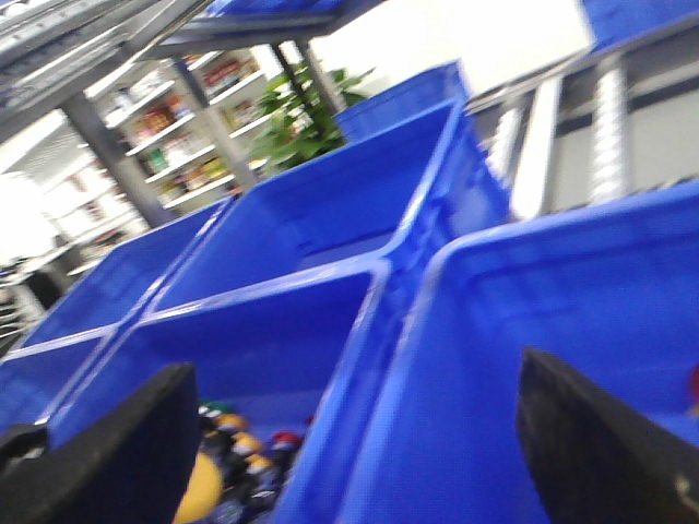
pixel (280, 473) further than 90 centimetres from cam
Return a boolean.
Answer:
False
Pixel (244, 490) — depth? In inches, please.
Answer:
The depth is 20.0 inches.
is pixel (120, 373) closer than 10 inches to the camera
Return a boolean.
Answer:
False
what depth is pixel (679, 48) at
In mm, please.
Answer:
Maybe 802 millimetres.
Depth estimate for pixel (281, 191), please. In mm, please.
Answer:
It's 887 millimetres away.
